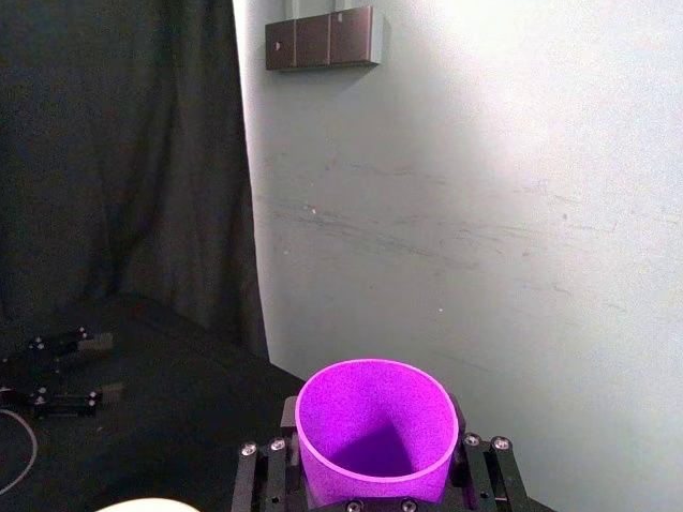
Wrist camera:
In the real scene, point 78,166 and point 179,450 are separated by 59.6 centimeters, point to point.
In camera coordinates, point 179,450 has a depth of 49.2 centimeters.
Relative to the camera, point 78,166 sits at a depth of 80.2 centimeters.
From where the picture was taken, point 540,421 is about 72.4 centimeters away.
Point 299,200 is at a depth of 96.2 centimeters.
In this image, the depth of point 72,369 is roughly 63.1 centimeters.
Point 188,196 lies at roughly 96.3 centimeters from the camera.
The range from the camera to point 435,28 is 69.5 centimeters.
